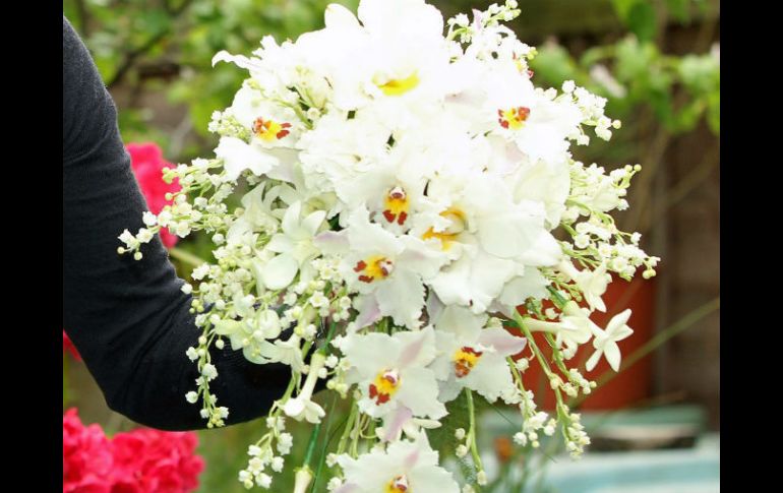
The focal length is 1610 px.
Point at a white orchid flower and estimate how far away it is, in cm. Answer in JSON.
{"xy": [394, 372], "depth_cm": 97.5}
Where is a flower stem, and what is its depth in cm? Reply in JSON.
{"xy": [473, 430], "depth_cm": 99.9}
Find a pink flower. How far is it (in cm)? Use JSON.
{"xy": [153, 180], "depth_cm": 160.3}
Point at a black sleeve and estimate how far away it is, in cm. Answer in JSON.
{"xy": [127, 288], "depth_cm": 117.6}
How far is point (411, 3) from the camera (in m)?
1.016
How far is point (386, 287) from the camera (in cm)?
97.6
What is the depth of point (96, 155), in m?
1.147
